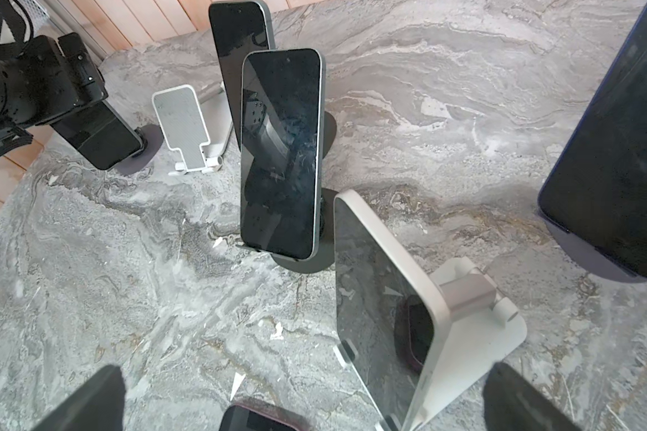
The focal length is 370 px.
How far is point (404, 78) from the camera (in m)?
0.405
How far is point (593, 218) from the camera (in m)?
0.210
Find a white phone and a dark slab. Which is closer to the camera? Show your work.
White phone: pixel (377, 325), depth ≈ 18.1 cm
Dark slab: pixel (96, 131), depth ≈ 46.7 cm
Compare the depths: 18.1 < 46.7
Answer: white phone
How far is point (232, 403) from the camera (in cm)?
29.4
